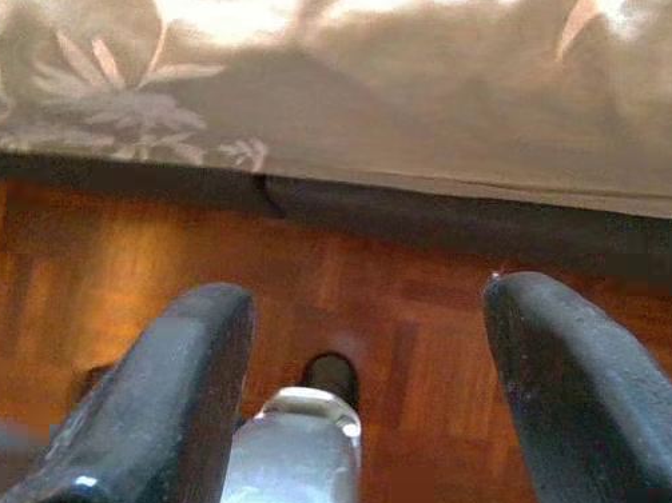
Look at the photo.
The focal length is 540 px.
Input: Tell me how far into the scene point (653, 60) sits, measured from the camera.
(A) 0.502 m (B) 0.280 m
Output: B
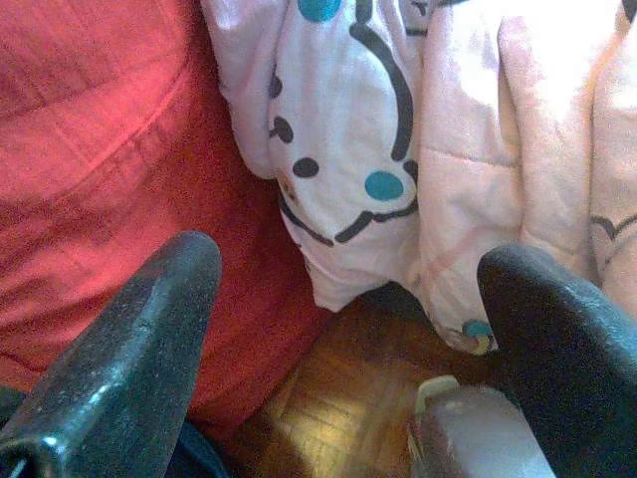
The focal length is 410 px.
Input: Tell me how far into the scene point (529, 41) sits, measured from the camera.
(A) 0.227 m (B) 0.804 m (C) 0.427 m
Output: A
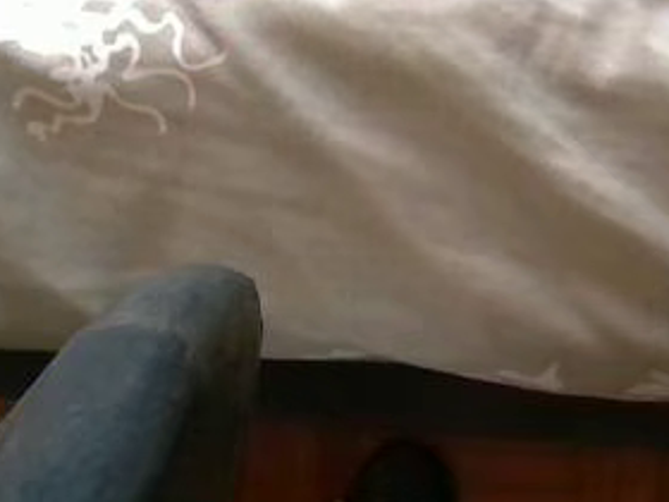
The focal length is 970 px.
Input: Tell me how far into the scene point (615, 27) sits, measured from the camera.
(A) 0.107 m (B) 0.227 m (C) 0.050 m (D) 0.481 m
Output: B
